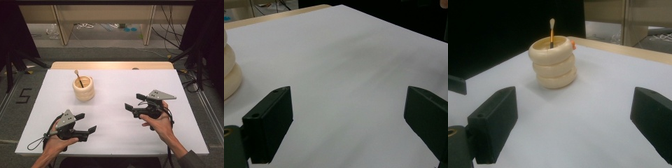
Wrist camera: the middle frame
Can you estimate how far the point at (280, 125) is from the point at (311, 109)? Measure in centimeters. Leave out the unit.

15.2

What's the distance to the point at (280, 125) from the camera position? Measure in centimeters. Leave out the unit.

8.0

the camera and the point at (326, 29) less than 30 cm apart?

Nope.

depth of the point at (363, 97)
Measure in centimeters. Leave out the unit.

26.3

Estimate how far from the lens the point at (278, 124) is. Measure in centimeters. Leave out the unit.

7.8

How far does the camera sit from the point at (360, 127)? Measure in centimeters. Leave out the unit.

21.9

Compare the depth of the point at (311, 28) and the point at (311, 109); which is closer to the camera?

point at (311, 109)

